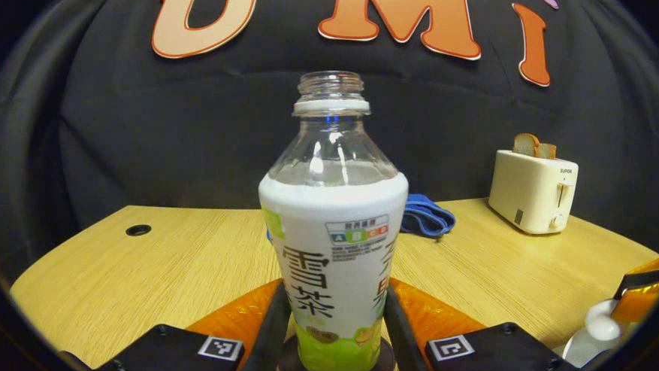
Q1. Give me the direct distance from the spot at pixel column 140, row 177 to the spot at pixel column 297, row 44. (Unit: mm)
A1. 492

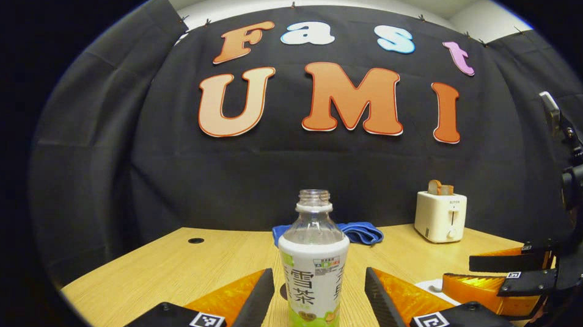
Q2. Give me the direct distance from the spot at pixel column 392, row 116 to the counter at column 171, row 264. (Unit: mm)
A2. 814

